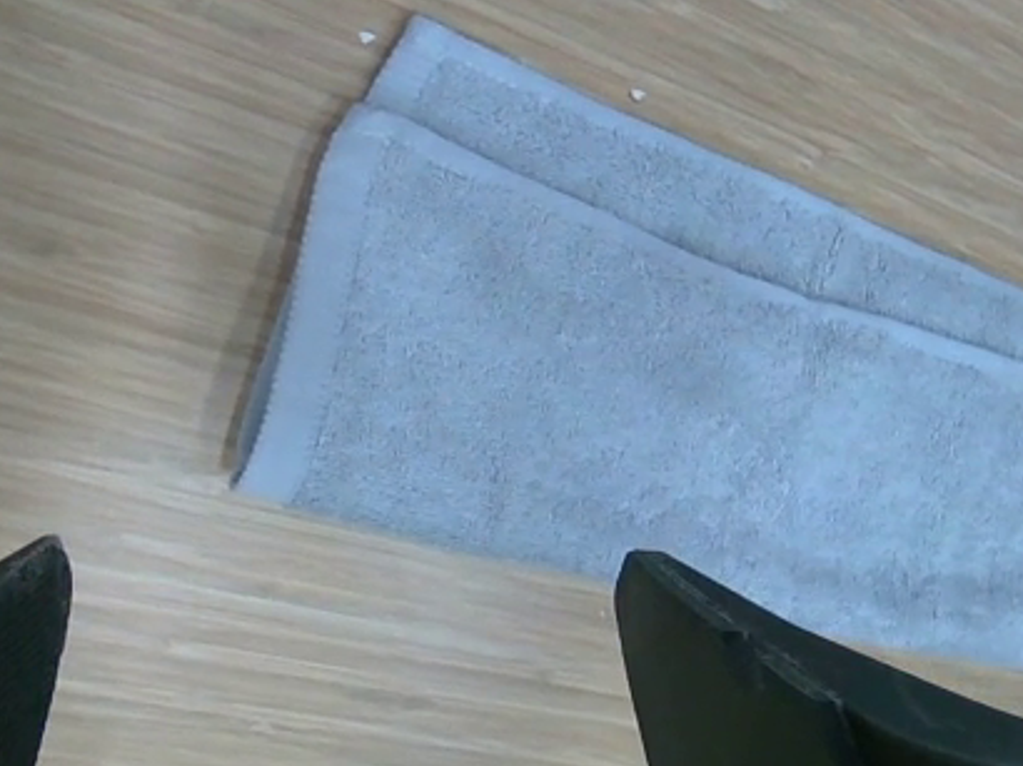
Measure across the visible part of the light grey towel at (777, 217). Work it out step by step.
Actual span ≈ 2.9 cm
Endpoints: (753, 273), (791, 186)
Span in the image = √((791 - 753)² + (273 - 186)²) = 95 px
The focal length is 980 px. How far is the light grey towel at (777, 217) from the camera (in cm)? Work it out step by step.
Depth = focal length · actual span / span in the image = 980 · 2.9 / 95 = 29.9 cm
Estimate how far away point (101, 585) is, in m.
0.276
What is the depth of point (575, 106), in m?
0.276
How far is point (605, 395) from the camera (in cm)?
30.3
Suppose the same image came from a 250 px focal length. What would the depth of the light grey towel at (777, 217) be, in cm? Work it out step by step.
Depth = focal length · actual span / span in the image = 250 · 2.9 / 95 = 7.6 cm
